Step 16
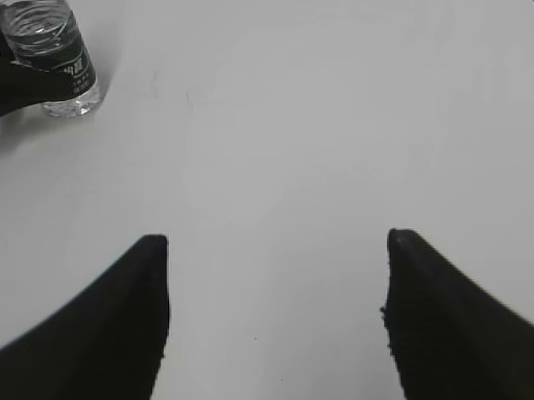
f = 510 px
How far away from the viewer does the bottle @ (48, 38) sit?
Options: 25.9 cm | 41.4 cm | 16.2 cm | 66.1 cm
41.4 cm

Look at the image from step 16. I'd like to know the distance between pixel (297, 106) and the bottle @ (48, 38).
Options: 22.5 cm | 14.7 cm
22.5 cm

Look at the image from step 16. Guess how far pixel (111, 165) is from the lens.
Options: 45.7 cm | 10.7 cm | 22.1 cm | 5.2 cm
45.7 cm

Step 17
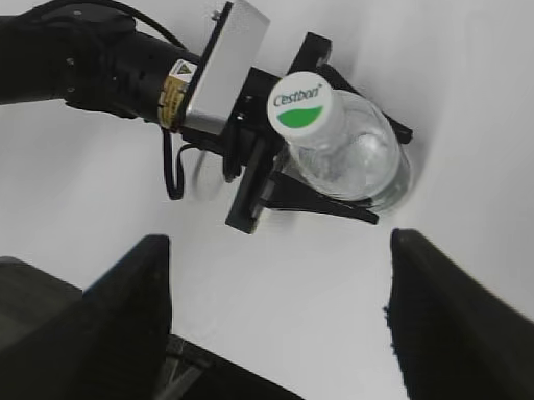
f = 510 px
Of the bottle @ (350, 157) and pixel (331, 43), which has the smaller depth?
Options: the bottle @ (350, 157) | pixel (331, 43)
the bottle @ (350, 157)

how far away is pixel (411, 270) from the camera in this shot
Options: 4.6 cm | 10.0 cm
10.0 cm

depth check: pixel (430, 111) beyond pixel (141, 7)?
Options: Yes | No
No

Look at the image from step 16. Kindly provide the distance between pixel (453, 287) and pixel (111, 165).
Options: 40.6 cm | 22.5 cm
40.6 cm

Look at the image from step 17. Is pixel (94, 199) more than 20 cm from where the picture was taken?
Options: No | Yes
Yes

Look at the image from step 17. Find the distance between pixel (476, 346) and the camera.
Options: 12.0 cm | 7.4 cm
7.4 cm

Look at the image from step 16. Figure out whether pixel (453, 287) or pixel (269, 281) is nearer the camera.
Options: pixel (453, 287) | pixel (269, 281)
pixel (453, 287)

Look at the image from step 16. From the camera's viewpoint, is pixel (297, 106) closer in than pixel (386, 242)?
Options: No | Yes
No

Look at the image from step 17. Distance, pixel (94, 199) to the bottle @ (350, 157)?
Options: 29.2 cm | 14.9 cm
29.2 cm

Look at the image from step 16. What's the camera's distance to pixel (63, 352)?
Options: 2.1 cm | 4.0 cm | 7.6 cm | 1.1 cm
7.6 cm

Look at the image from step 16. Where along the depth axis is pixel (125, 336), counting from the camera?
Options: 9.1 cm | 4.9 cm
9.1 cm

